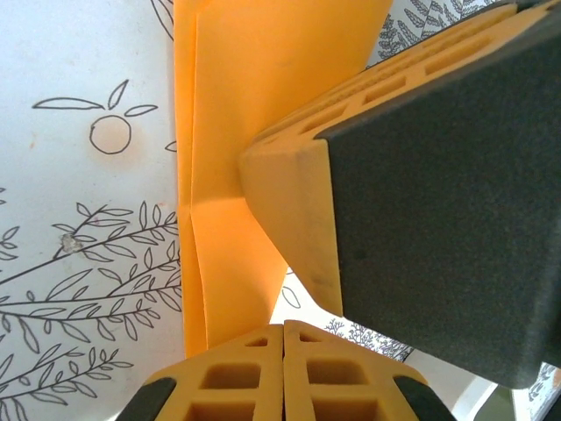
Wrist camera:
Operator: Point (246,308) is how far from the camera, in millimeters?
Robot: Its depth is about 98 mm.
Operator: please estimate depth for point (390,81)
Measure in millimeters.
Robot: 61 mm or so.
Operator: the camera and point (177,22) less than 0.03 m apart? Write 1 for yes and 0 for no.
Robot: 0
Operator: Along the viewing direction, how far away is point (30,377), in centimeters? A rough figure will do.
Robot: Maybe 7 cm.
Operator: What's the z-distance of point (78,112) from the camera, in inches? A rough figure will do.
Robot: Maybe 3 in.
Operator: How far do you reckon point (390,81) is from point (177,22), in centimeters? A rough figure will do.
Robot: approx 5 cm
